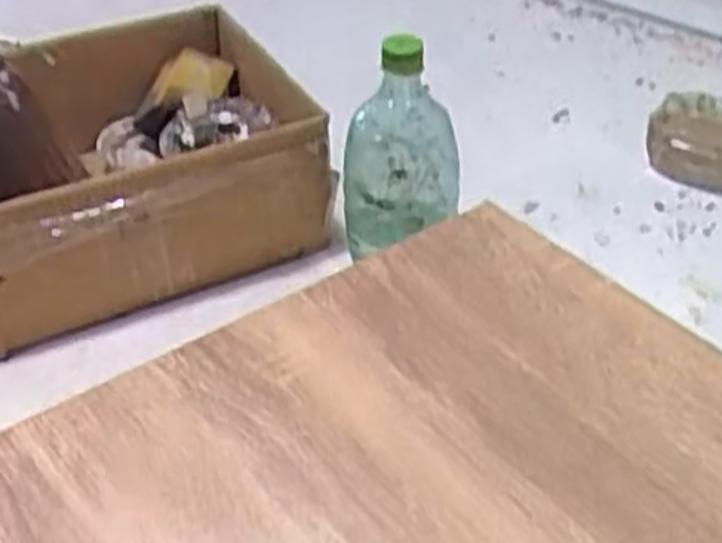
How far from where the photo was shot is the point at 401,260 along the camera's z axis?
21.30 inches

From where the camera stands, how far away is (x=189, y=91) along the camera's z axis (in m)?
0.906

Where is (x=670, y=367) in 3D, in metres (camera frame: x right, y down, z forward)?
(0.143, 0.044, 0.474)

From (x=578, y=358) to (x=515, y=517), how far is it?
3.86 inches

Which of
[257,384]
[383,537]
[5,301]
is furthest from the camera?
[5,301]

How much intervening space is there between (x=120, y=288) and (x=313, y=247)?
0.159 metres

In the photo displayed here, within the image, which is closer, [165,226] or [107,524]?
[107,524]

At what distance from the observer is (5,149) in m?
0.757

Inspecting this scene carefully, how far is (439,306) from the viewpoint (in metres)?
0.518

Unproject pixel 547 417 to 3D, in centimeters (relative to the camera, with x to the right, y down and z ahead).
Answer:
(8.3, 6.5, 45.6)

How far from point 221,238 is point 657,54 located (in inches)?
22.37

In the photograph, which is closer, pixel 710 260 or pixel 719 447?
pixel 719 447

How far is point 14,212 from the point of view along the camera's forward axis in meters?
0.716

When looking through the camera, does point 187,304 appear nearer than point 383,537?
No

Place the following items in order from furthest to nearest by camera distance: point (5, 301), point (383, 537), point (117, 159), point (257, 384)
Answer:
point (117, 159) > point (5, 301) > point (257, 384) > point (383, 537)

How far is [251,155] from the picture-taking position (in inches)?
30.10

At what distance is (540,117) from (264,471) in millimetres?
654

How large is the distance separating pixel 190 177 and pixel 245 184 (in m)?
0.049

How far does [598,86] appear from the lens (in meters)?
1.045

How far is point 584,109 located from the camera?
1020mm

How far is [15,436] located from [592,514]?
251 millimetres

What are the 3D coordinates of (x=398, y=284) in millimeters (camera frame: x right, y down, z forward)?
(19, 6, 529)

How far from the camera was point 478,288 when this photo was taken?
0.524 metres
